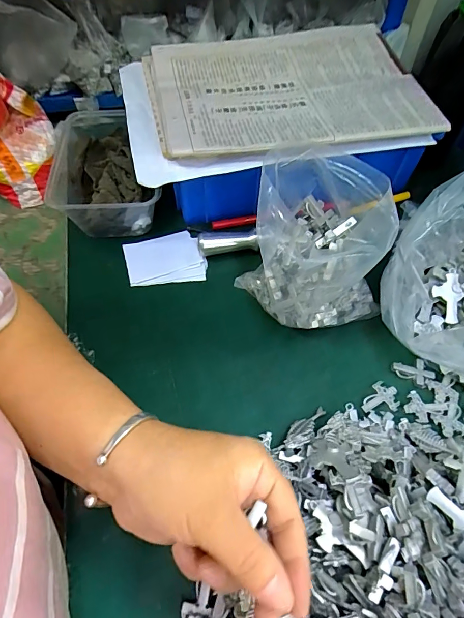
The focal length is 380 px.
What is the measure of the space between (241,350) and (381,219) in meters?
0.161

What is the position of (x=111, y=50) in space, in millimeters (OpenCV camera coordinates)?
(-597, -1281, 1894)

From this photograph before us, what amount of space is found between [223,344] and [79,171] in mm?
260

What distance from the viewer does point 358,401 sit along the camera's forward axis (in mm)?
323

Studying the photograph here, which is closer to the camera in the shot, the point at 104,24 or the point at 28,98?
the point at 28,98

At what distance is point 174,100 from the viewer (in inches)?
15.56

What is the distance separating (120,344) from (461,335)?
11.44 inches

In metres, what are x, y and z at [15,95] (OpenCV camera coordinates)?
(-0.974, -0.963, 1.725)

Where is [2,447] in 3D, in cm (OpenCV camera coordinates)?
(-11.2, 6.8, 18.8)

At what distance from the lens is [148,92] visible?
41.8 centimetres

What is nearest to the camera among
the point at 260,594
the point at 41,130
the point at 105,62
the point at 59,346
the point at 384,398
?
the point at 260,594

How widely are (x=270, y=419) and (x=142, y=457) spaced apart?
0.137 m

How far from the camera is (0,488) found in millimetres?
177

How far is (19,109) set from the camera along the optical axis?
1779 millimetres

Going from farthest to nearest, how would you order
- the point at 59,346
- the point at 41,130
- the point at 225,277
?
the point at 41,130, the point at 225,277, the point at 59,346

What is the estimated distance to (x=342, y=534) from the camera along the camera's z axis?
239 mm

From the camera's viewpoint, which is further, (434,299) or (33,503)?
(434,299)

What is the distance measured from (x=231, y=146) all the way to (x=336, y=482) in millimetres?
284

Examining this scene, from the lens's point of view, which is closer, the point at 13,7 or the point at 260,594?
the point at 260,594

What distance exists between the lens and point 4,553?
0.165 meters

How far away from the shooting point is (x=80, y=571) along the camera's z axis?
255 mm

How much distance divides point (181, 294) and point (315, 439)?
187 mm

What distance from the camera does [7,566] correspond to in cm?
16.4
